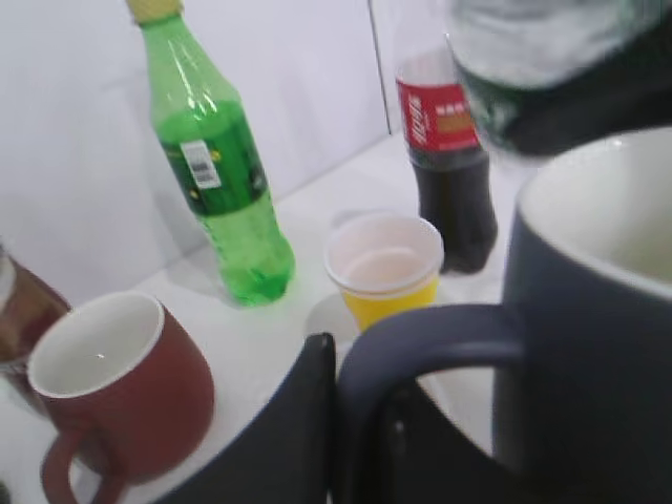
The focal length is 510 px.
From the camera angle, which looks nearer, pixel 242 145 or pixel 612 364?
pixel 612 364

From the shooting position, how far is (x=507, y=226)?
0.434m

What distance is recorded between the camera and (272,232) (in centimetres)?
39.3

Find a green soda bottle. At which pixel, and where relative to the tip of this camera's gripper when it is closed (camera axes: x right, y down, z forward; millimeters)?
(221, 179), offset (-79, -68, 224)

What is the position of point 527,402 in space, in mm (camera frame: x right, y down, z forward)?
(31, 28, 85)

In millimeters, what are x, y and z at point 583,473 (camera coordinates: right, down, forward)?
(38, 37, 80)

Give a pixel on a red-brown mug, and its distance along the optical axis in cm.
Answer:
(116, 387), 27.2 cm

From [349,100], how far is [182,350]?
0.346 m

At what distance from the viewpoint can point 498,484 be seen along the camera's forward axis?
6.4cm

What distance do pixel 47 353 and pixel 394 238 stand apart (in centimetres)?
21.8

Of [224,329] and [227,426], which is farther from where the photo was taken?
[224,329]

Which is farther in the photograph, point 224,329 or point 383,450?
point 224,329

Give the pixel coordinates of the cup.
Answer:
(597, 315)

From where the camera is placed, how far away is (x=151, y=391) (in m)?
0.283

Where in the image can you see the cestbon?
(547, 62)

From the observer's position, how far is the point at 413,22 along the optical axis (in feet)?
1.867

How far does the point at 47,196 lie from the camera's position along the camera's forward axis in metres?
0.405

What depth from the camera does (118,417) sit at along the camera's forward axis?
27.7cm

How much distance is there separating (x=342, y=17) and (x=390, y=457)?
0.508 m

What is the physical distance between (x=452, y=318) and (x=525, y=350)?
0.012 meters

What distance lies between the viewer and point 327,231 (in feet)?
1.582
